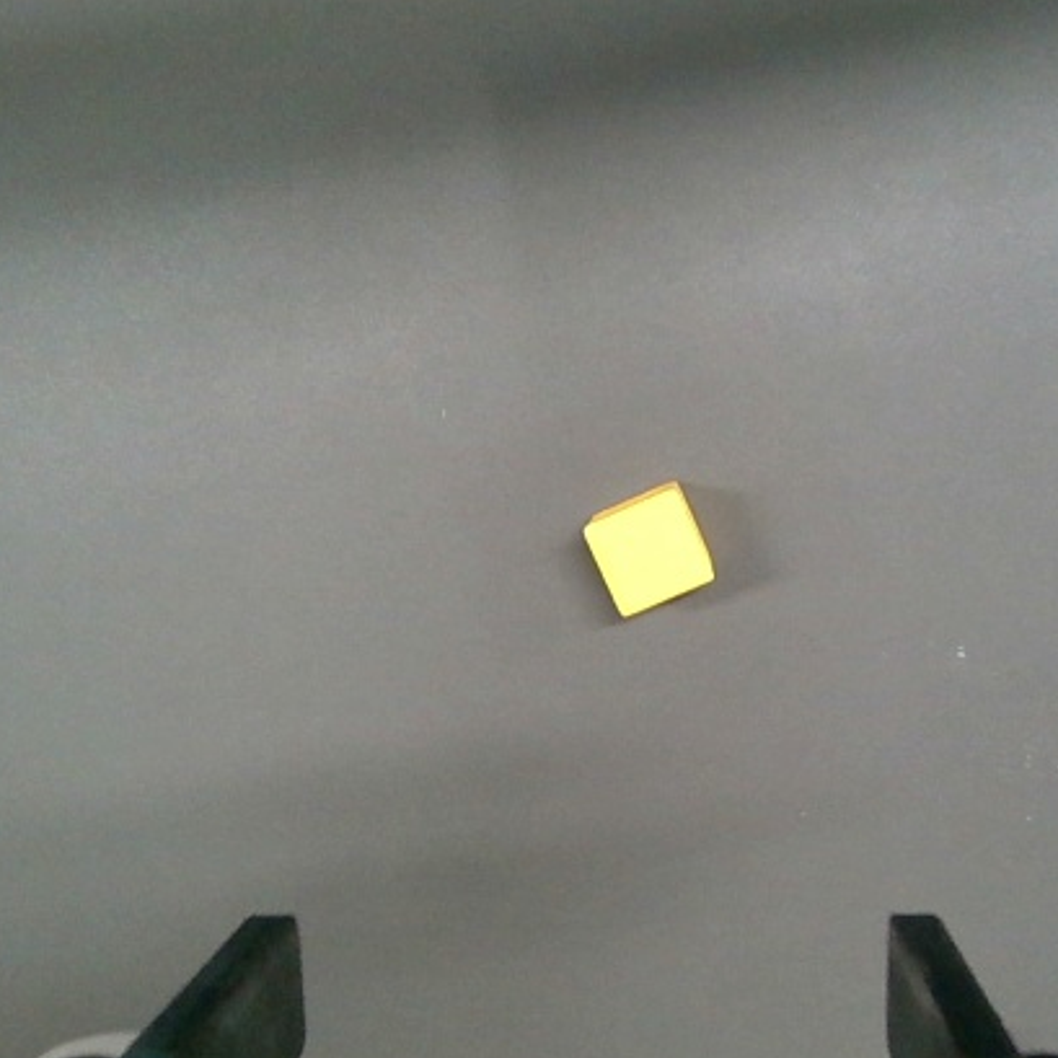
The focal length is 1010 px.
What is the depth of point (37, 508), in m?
0.558
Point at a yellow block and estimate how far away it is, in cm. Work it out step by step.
Position in the image: (647, 547)
Edges: (627, 500), (671, 599)
Size in the image = √((671 - 627)² + (599 - 500)²) = 108 px
True size ≈ 5.4 cm
Depth = focal length · true size / size in the image = 1010 · 5.4 / 108 = 50.5 cm
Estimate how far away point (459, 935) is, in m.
0.594
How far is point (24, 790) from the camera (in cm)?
58.9
